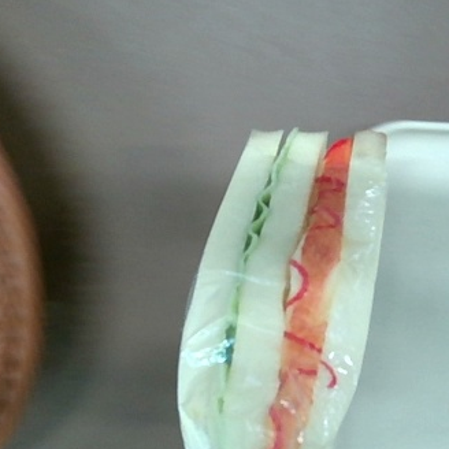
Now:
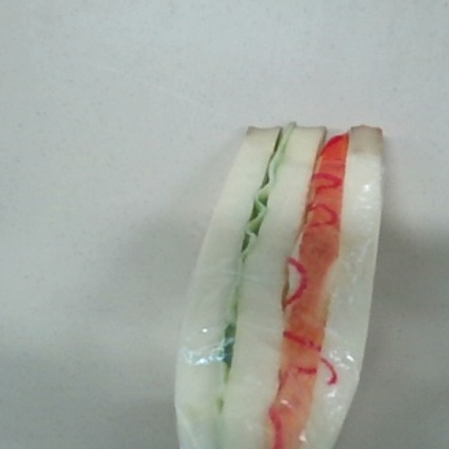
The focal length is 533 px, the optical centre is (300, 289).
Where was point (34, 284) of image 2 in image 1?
out of view
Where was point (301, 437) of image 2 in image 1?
moved
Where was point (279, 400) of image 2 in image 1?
moved
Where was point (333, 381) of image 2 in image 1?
moved
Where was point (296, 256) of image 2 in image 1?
moved
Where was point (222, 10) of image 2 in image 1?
out of view
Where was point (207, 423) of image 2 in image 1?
moved
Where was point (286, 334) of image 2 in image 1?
moved
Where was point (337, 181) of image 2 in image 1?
moved
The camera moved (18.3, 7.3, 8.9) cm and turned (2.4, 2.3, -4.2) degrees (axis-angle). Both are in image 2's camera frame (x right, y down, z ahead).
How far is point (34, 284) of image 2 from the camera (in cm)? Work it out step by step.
Match in image 1: out of view, so can't triangulate
Estimated depth ≈ 20.3 cm
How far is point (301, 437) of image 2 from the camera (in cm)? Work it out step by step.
Match in image 1: it moved, so can't triangulate
Estimated depth ≈ 12.6 cm
